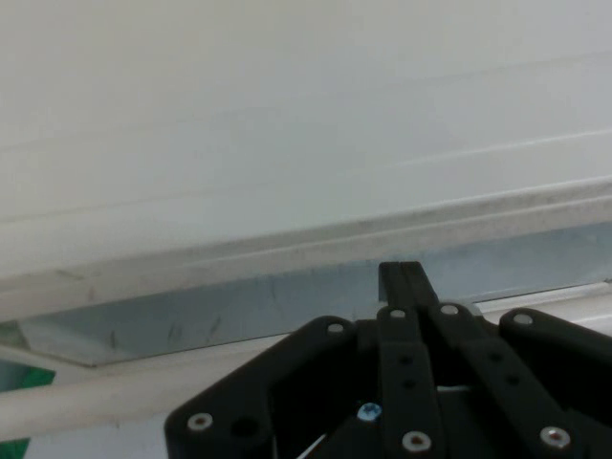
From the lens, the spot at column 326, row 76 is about twenty-four centimetres away.
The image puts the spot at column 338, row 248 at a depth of twenty-three centimetres.
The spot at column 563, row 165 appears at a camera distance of twenty-three centimetres.
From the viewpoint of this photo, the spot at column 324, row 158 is twenty-three centimetres away.
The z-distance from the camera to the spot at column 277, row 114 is twenty-four centimetres.
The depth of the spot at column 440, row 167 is twenty-three centimetres.
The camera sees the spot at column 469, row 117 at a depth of twenty-three centimetres.
